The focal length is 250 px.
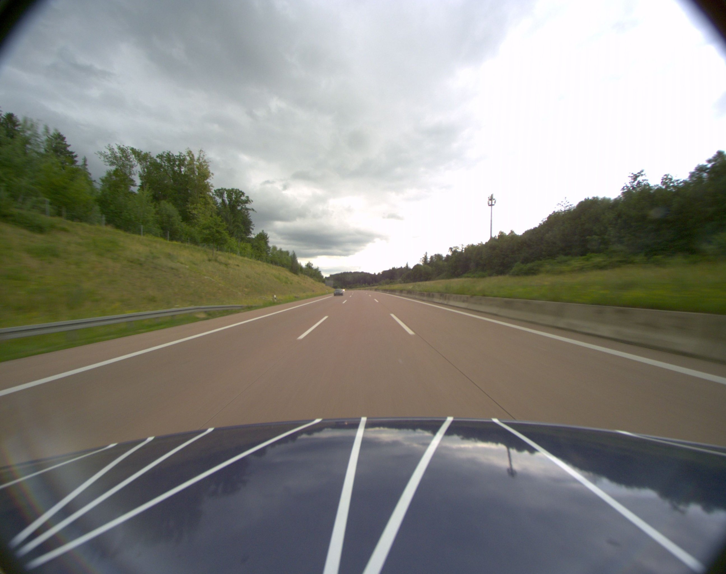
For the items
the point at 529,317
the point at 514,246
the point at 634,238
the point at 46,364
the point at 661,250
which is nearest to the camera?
the point at 46,364

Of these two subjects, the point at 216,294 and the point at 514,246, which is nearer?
the point at 216,294

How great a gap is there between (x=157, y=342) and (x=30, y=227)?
2034cm

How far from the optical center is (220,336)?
30.9 feet

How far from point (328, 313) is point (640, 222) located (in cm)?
4970

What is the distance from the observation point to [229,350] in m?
7.22

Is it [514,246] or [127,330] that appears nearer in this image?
[127,330]

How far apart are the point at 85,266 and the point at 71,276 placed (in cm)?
272

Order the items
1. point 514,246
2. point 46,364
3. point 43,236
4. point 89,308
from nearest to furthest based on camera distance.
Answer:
point 46,364, point 89,308, point 43,236, point 514,246

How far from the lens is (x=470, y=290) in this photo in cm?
1788

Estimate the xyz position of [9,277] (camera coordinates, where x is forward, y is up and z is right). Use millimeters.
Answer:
(12381, 608, -17247)

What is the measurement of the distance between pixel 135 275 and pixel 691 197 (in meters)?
62.5

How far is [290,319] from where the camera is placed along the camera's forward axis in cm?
1418

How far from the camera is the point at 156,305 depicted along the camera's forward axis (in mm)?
17360

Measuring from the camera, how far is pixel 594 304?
7.32 meters

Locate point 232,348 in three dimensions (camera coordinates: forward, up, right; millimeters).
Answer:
(7515, -1716, -3903)

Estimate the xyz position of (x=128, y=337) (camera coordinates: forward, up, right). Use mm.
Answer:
(9546, -1794, -8838)

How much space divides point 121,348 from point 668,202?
195ft

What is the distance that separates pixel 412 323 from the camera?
10934mm

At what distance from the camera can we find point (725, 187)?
2917cm

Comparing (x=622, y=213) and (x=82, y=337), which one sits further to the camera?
(x=622, y=213)

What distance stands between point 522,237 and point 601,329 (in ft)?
233

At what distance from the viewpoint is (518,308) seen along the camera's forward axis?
1043cm
